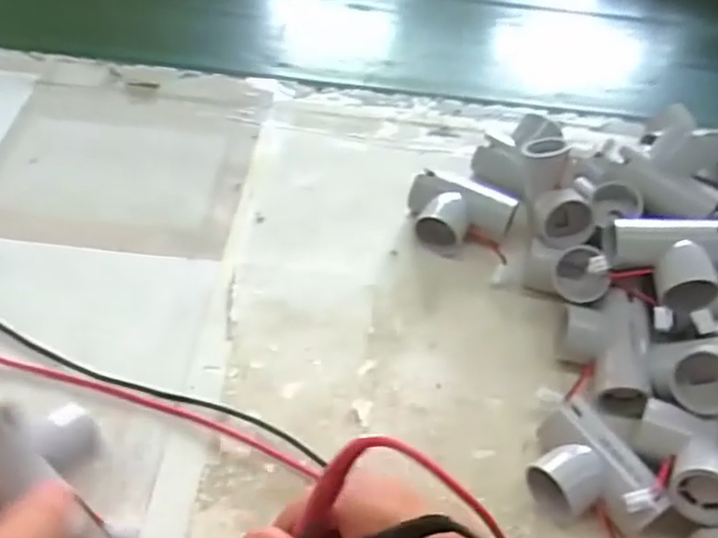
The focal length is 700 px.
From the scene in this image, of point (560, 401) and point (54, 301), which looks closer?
point (560, 401)

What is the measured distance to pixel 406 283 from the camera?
479mm

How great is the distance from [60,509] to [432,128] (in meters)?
0.398

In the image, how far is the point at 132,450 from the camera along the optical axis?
39.5cm

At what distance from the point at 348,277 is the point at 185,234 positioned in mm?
122

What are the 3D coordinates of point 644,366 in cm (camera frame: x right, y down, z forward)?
(17.1, 5.8, 41.3)

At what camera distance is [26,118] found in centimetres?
56.8

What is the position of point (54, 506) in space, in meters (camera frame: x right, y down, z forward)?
(-0.138, 0.108, 0.321)

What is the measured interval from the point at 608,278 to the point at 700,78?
88.1 cm

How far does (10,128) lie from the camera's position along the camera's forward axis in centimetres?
56.1

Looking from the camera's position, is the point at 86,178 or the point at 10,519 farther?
the point at 86,178

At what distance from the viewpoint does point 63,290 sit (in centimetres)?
46.1

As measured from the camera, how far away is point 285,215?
511mm

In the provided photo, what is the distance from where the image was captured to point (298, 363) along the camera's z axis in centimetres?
43.7

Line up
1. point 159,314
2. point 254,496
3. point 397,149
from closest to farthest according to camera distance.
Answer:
point 254,496 < point 159,314 < point 397,149

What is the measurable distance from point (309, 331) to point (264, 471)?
0.095 metres

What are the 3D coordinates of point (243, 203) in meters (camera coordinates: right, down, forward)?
(-0.085, -0.049, 0.518)

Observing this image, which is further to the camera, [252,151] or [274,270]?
[252,151]

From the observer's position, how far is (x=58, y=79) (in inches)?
23.52

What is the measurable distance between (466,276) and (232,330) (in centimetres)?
16.4

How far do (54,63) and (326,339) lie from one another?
365mm

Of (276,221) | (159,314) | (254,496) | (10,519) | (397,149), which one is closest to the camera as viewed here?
(10,519)

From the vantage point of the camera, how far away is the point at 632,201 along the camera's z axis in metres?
0.468
